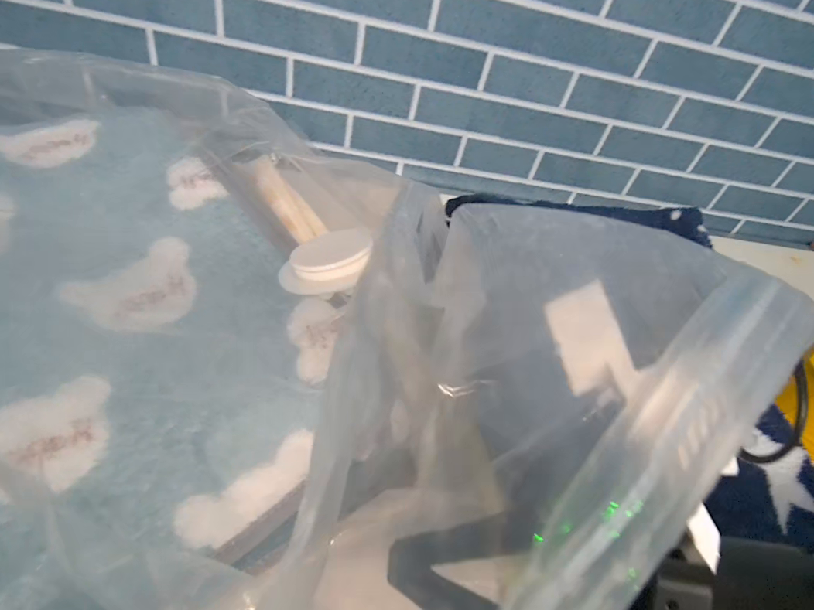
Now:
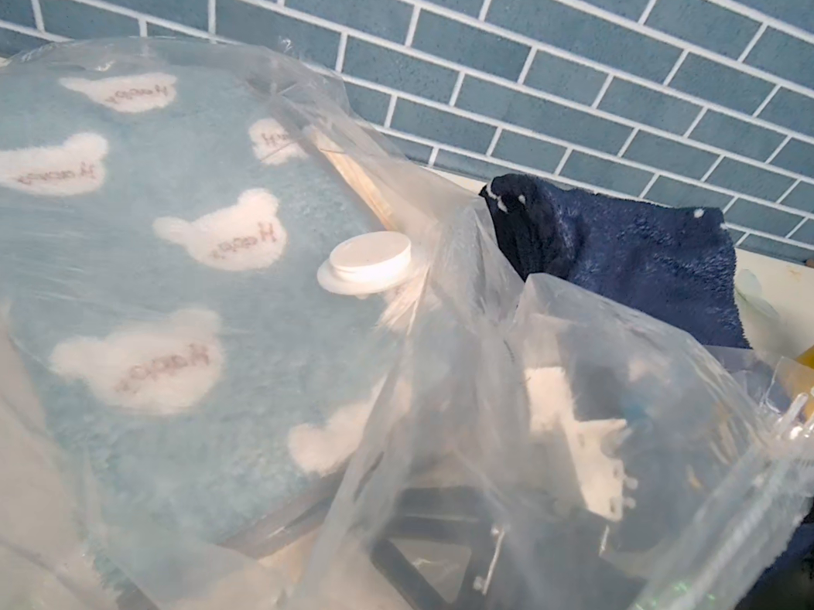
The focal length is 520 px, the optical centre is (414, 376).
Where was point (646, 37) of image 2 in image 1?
[610, 30]
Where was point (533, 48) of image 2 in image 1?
[489, 53]
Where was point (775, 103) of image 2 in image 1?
[759, 84]
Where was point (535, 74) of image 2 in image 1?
[495, 80]
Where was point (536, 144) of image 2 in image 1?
[505, 151]
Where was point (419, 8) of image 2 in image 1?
[364, 25]
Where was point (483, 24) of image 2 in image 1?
[433, 34]
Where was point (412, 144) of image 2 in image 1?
[375, 162]
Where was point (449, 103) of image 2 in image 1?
[409, 118]
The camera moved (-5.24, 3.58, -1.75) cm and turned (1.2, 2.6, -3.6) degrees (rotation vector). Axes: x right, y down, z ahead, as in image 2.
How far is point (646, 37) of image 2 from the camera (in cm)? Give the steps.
Match in image 1: (610, 30)
Lens distortion: small, but non-square pixels can throw off triangulation
Estimated depth: about 51.4 cm
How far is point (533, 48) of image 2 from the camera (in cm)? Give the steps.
Match in image 1: (489, 53)
Lens distortion: small, but non-square pixels can throw off triangulation
Estimated depth: about 51.6 cm
